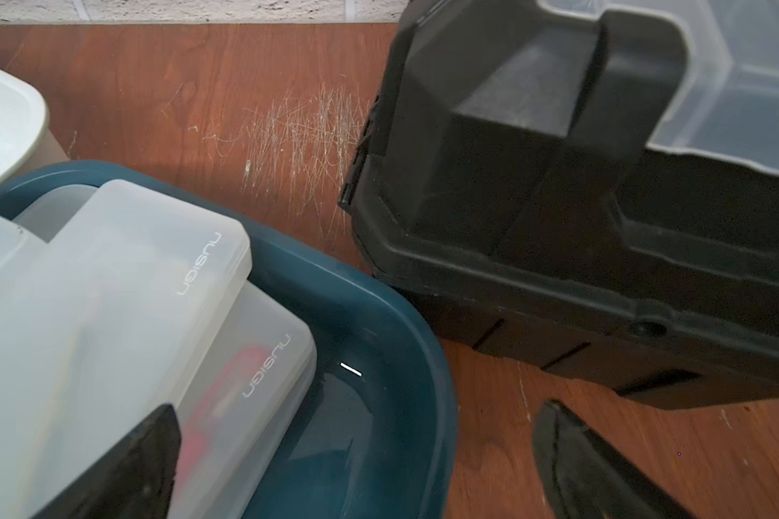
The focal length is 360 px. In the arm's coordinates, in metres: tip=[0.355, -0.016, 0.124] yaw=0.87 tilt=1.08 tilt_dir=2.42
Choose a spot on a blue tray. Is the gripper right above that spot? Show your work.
Blue tray: at (355, 482)
Spot straight below the gripper: (352, 456)
Offset right in the picture ≈ 0.001 m
Offset up in the picture ≈ -0.010 m
Picture right, in the arm's axes = (cos(yaw), sin(yaw)) = (cos(0.87), sin(0.87)) = (0.645, 0.764)
Picture up, in the arm's axes = (-sin(yaw), cos(yaw)) = (-0.764, 0.645)
Move = offset right × picture right + offset up × picture up = 0.001 × (0.645, 0.764) + (-0.010) × (-0.764, 0.645) = (0.008, -0.006) m
Target = tip + move = (0.355, -0.016) + (0.008, -0.006) = (0.363, -0.022) m
Distance to move = √(0.008² + (-0.006)²) = 0.010 m
Lined up (within 0.02 m)? 0.010 < 0.02, so yes
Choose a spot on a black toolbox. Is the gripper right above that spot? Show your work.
Black toolbox: at (686, 280)
Spot straight below the gripper: (352, 456)
Offset right in the picture ≈ 0.097 m
Offset up in the picture ≈ 0.036 m
Picture right, in the arm's axes = (cos(yaw), sin(yaw)) = (cos(0.87), sin(0.87)) = (0.645, 0.764)
Picture up, in the arm's axes = (-sin(yaw), cos(yaw)) = (-0.764, 0.645)
Move = offset right × picture right + offset up × picture up = 0.097 × (0.645, 0.764) + 0.036 × (-0.764, 0.645) = (0.035, 0.097) m
Target = tip + move = (0.355, -0.016) + (0.035, 0.097) = (0.390, 0.081) m
Distance to move = √(0.035² + 0.097²) = 0.103 m
Lined up (within 0.02 m)? 0.103 ≥ 0.02, so no
